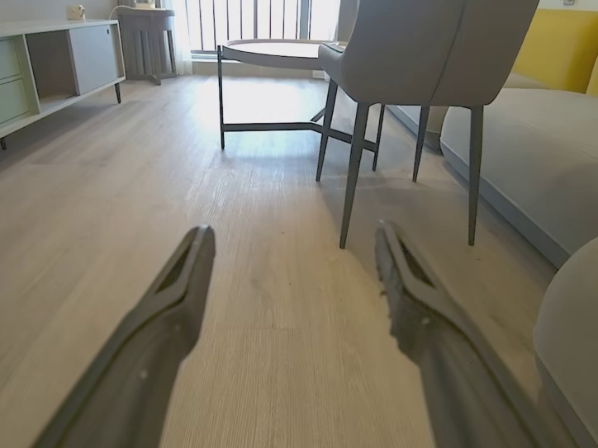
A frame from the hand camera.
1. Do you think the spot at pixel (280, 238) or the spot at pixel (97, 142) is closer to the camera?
spot at pixel (280, 238)
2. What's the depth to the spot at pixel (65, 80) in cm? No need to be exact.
199
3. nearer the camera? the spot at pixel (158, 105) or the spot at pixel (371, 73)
spot at pixel (371, 73)
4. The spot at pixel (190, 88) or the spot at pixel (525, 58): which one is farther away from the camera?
spot at pixel (190, 88)
